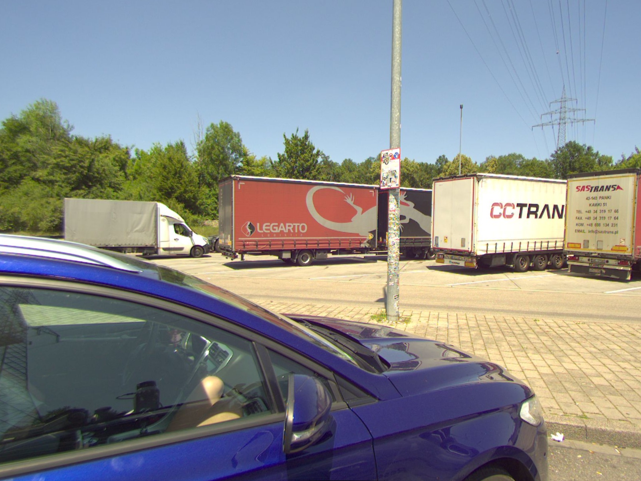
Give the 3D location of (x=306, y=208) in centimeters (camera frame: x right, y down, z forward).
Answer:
(-65, -150, 1917)

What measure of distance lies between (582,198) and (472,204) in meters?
4.36

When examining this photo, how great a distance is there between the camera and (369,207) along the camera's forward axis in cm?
2083

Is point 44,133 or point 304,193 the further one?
point 44,133

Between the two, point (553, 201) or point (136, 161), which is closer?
point (553, 201)

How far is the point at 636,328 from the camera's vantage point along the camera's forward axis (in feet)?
19.2

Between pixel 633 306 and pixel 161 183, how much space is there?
3677cm

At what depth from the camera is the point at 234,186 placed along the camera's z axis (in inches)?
690

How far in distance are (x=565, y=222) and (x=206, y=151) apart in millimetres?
34529

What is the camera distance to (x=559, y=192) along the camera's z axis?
18020 mm

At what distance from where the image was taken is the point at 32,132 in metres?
41.9

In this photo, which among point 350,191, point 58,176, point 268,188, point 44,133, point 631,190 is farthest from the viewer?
point 44,133

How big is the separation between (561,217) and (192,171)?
31.4 metres

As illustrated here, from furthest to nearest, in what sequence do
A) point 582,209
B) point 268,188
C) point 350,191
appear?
point 350,191 > point 268,188 > point 582,209

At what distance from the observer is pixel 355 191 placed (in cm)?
2042

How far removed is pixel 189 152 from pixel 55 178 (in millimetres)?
13366

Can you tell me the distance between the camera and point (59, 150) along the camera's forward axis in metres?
37.4

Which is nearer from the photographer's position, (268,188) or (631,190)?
(631,190)

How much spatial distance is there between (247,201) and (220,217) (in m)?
1.95

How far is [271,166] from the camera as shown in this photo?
4688 cm

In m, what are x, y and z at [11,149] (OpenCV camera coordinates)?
(-33.42, -9.48, 44.79)

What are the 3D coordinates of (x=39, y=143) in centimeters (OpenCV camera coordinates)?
(-2923, -973, 4294)

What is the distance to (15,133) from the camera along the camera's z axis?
149 ft
